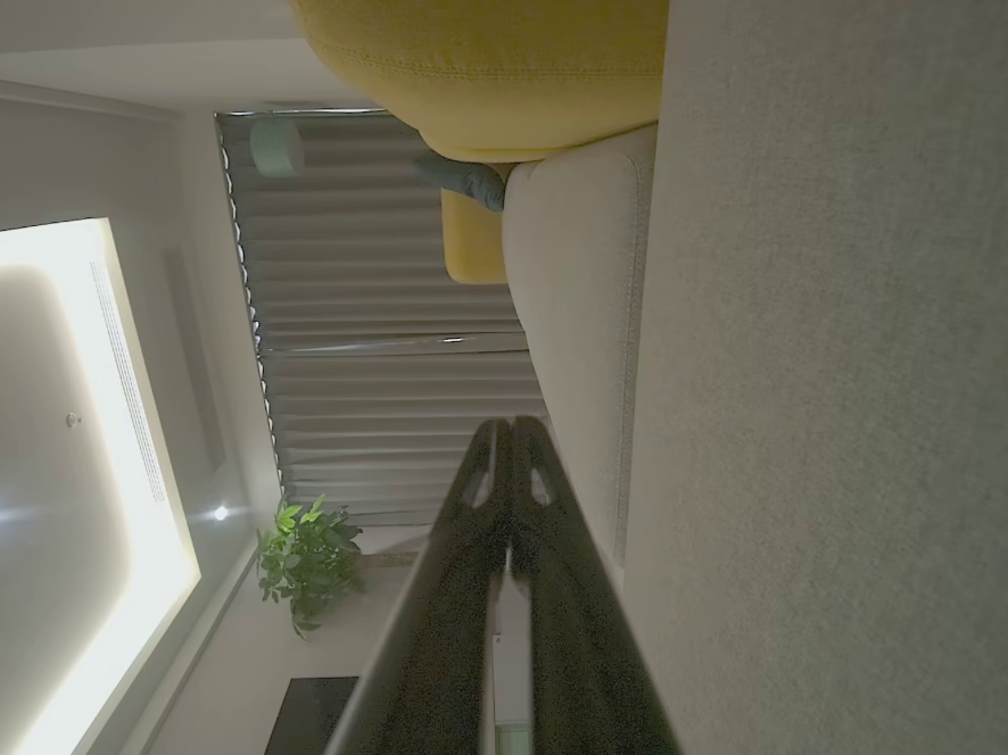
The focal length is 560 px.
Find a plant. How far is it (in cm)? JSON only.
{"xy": [307, 561], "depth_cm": 351.4}
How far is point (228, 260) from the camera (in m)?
3.785
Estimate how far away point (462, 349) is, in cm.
406.5
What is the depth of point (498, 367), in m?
4.125
